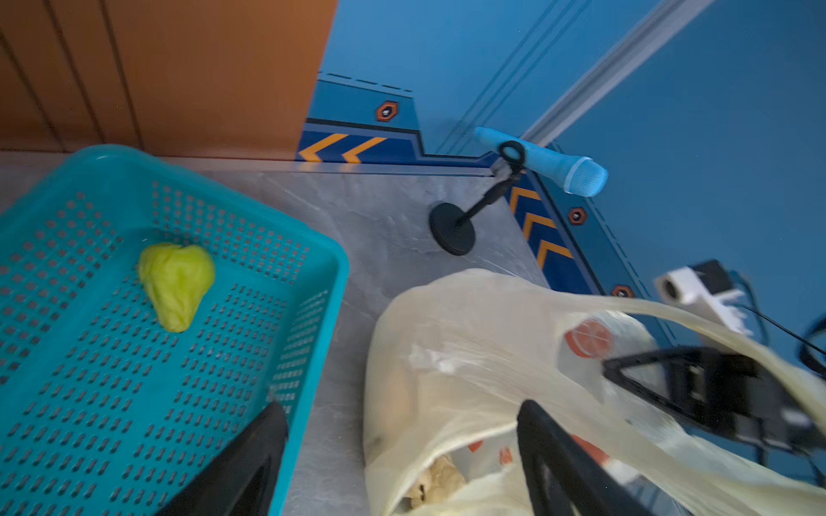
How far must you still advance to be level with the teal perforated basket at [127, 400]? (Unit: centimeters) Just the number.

12.9

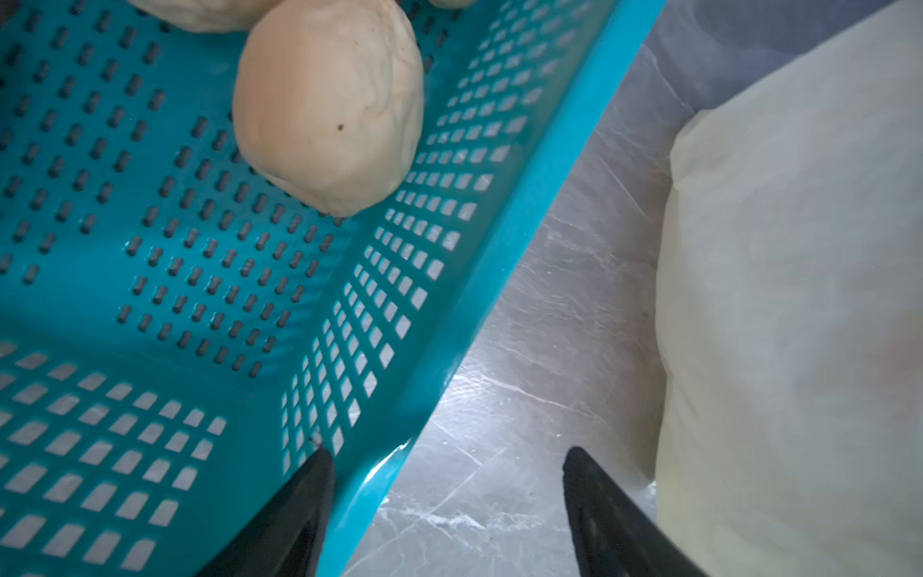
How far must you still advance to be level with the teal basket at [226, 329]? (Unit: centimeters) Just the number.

8.0

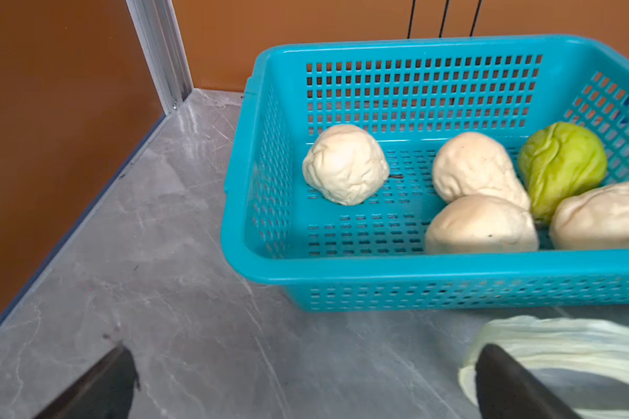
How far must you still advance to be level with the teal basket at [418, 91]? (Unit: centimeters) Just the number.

31.6

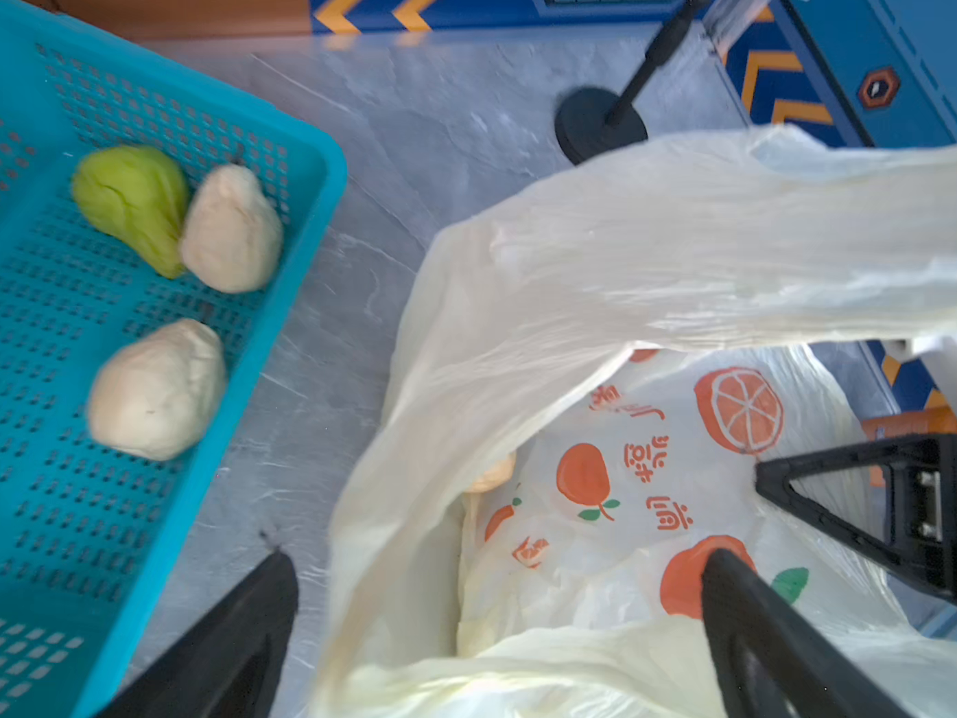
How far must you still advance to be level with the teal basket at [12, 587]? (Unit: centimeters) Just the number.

12.1

